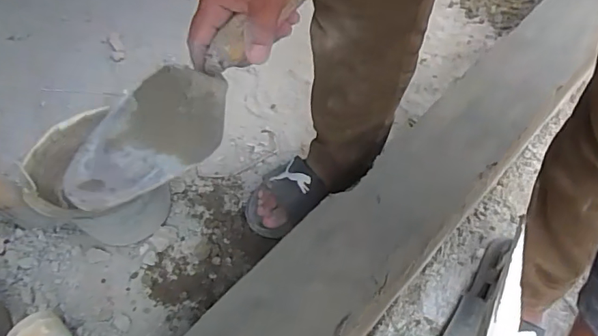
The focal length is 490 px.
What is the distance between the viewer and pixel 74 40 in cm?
131.2

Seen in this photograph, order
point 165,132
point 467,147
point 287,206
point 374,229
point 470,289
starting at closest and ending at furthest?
point 165,132 → point 374,229 → point 467,147 → point 470,289 → point 287,206

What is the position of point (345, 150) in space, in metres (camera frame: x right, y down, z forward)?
(0.079, -0.028, 0.837)

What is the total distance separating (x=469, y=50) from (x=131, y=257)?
895 mm

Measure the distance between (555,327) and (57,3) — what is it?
5.003 feet

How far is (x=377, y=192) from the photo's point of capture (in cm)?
65.8

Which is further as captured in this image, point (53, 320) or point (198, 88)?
point (53, 320)

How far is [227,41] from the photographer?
0.422 metres

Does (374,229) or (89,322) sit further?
(89,322)

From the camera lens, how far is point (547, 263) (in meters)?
0.653

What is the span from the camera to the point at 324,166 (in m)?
0.846

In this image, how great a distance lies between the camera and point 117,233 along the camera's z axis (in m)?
0.863

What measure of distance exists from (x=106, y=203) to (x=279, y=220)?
19.46 inches

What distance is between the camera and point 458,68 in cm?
114.9

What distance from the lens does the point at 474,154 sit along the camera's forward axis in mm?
698

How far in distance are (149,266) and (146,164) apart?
51.4 cm

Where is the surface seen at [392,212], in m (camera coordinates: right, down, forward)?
(0.122, 0.059, 0.640)

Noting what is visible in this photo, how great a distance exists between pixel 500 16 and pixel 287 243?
3.139 feet

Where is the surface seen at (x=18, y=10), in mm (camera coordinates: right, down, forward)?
(-803, -448, 1441)

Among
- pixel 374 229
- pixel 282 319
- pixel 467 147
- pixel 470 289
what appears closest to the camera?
pixel 282 319

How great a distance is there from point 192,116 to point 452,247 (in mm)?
564

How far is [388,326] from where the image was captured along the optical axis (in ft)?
2.411

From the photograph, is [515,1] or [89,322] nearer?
[89,322]
